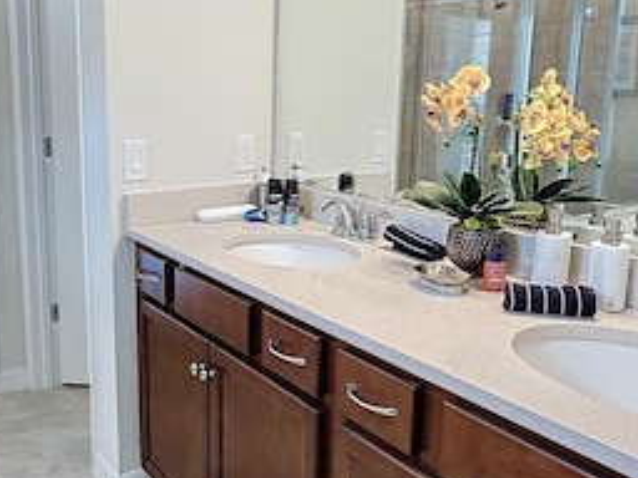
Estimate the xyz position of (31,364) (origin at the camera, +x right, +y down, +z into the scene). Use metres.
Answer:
(-1.30, 0.56, 2.83)

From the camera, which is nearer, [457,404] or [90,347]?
[457,404]

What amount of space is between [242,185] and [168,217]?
30 centimetres

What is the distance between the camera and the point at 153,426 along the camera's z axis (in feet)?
6.70

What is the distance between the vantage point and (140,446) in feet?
7.05

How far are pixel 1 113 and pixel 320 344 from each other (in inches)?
76.9

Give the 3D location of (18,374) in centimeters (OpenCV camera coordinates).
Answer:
(-136, 61, 285)

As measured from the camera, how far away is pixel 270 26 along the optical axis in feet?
7.10

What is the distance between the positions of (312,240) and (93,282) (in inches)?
29.6

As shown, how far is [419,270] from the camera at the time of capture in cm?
162

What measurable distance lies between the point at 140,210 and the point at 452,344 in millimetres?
1140

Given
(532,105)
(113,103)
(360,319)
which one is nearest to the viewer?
(360,319)

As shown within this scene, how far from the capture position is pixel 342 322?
1.29m

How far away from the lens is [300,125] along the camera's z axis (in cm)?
221

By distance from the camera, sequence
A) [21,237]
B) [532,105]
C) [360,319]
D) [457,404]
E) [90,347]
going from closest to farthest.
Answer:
[457,404], [360,319], [532,105], [90,347], [21,237]

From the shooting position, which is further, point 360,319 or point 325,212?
point 325,212

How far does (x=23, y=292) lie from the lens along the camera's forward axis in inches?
109

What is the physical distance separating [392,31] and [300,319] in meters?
1.02

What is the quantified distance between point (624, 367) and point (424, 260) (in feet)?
1.75

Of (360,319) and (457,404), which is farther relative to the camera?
(360,319)

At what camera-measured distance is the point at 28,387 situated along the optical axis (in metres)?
2.86

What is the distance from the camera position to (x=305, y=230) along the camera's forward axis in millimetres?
2096

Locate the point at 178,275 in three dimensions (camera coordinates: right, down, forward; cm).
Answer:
(-40, 10, 179)
